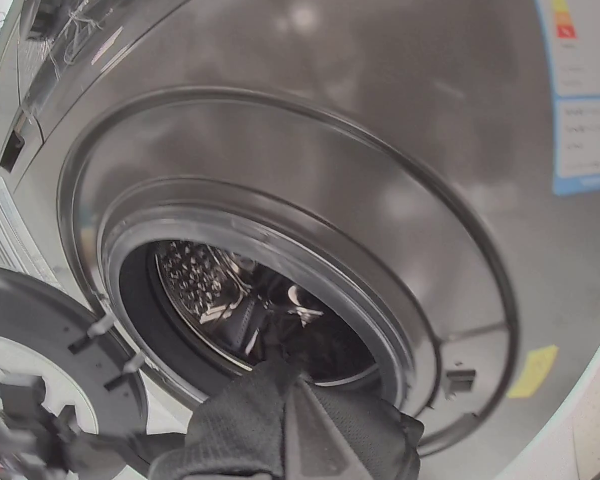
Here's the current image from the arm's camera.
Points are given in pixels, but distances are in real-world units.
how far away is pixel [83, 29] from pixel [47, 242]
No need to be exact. 28 centimeters
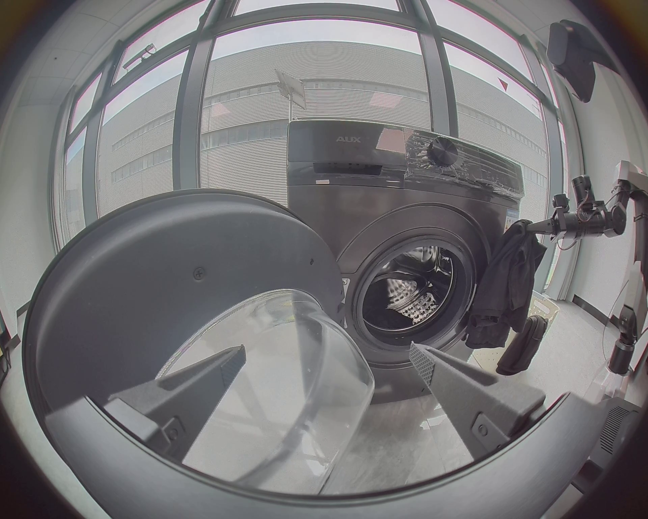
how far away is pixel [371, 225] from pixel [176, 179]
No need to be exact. 108 centimeters
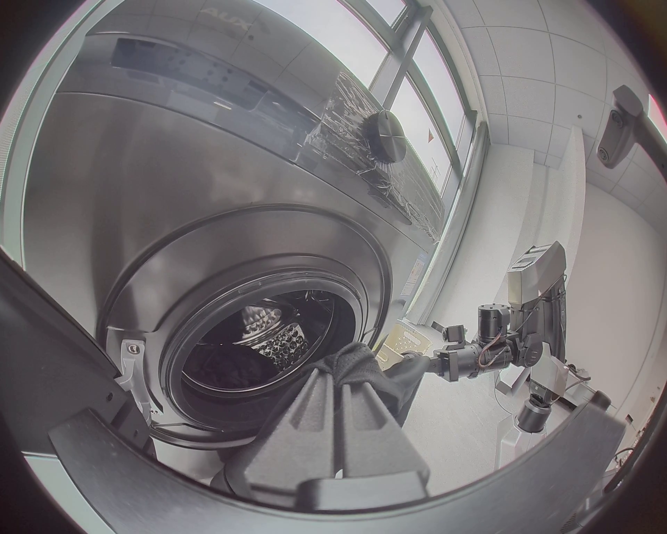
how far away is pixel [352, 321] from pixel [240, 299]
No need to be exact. 21 centimeters
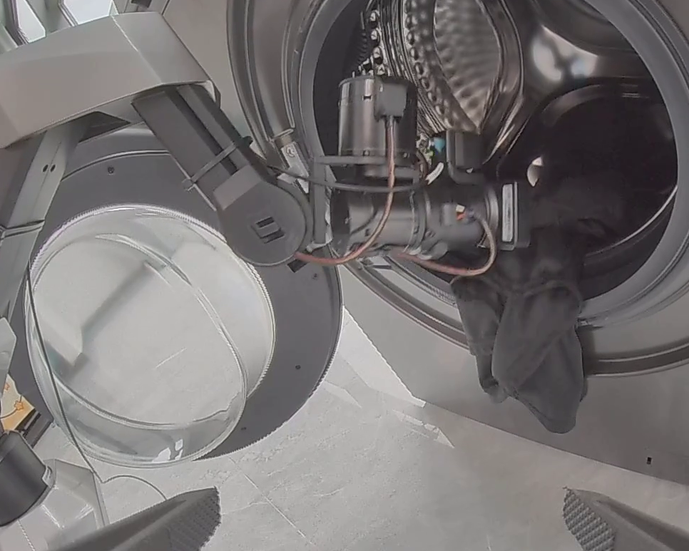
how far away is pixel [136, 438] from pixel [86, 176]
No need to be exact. 33 centimeters
